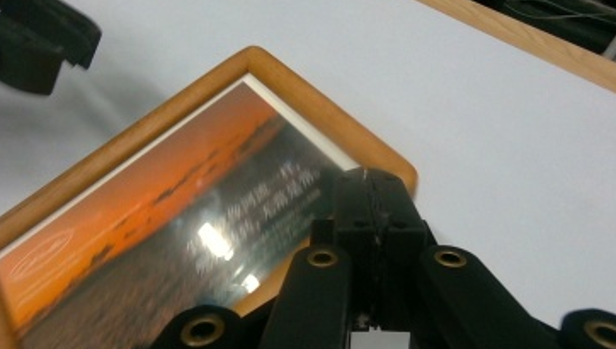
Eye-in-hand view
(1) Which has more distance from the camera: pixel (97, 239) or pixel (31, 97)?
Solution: Pixel (31, 97)
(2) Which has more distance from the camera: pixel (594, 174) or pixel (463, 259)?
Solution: Pixel (594, 174)
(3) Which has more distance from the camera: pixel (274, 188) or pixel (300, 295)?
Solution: Pixel (274, 188)
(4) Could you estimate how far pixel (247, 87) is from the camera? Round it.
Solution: 7 in
